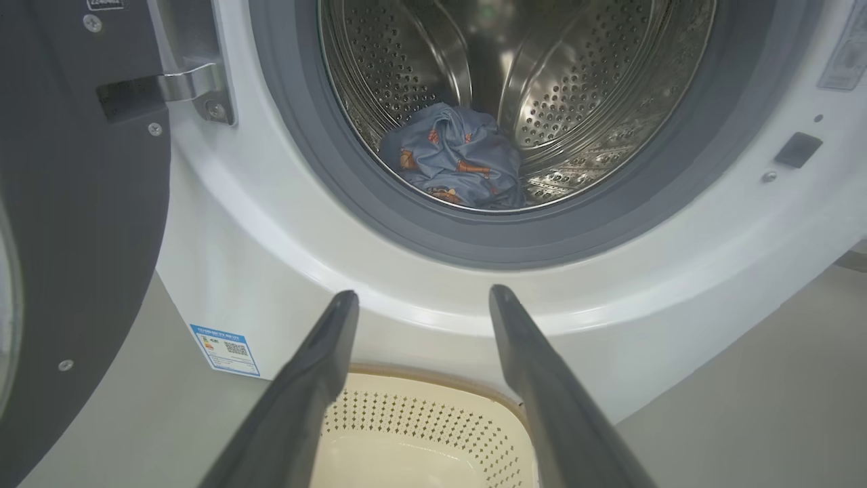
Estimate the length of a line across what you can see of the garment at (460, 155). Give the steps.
Actual size ≈ 16.8 cm
Opposite edges: (383, 138), (517, 168)
Size in pixels = √((517 - 383)² + (168 - 138)²) = 137 px
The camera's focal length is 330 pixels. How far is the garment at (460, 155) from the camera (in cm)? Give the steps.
Distance = focal length × actual size / size in pixels = 330 × 16.8 / 137 = 40.5 cm
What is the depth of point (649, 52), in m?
0.46
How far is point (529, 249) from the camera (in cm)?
28.7
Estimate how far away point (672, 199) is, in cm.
24.5
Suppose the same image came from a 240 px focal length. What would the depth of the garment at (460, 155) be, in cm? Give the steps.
Distance = focal length × actual size / size in pixels = 240 × 16.8 / 137 = 29.4 cm
